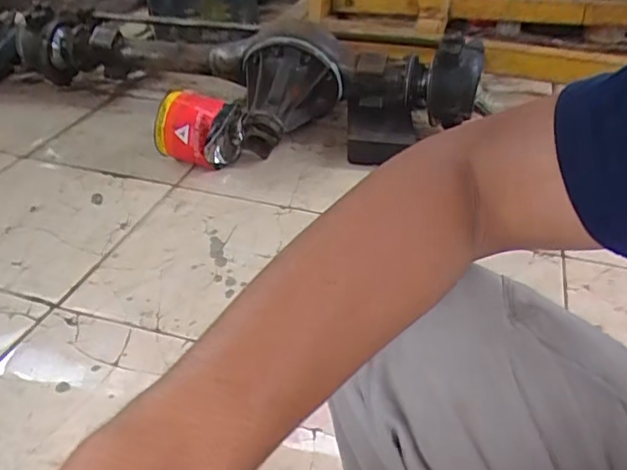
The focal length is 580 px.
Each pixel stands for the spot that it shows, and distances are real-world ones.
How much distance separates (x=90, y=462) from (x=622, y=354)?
28.4 centimetres

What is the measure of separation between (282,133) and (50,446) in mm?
785

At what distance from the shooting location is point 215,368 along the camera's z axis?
21.6 cm

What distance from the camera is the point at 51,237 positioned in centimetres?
107.8

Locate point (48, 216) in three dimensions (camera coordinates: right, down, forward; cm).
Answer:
(-51.4, -3.7, 112.9)

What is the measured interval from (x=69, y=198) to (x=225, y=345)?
3.460 feet

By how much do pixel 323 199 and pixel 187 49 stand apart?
46.0 cm

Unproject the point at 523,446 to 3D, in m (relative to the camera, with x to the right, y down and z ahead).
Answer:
(0.112, 0.112, 0.310)

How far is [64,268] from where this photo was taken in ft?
3.316

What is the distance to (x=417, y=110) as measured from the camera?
140.5 cm

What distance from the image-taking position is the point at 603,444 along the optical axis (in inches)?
12.17

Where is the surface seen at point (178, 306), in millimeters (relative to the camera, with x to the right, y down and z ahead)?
(-222, 118, 962)

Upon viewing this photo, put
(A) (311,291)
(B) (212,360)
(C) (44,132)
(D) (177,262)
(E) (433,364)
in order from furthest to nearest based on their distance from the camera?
1. (C) (44,132)
2. (D) (177,262)
3. (E) (433,364)
4. (A) (311,291)
5. (B) (212,360)

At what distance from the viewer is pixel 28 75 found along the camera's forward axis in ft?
5.070

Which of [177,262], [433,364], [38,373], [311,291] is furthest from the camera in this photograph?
[177,262]

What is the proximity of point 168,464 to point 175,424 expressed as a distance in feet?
0.046

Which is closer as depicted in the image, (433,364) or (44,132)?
(433,364)

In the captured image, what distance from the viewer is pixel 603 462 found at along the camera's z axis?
31.0cm

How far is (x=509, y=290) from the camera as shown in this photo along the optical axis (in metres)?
0.322

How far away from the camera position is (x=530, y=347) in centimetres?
30.7

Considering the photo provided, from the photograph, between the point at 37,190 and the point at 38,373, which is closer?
the point at 38,373

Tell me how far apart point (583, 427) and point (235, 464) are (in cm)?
20.2
